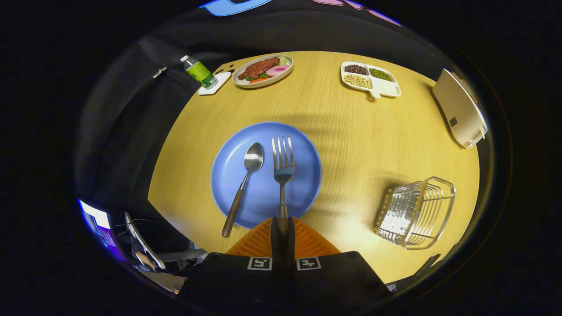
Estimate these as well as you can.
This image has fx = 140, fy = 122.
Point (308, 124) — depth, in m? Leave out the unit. 0.267
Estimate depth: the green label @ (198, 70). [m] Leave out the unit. 0.329
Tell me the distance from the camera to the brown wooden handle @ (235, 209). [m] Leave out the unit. 0.213
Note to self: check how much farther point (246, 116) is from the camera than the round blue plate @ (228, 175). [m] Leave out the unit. 0.053
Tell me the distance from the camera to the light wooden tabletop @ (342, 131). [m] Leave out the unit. 0.242
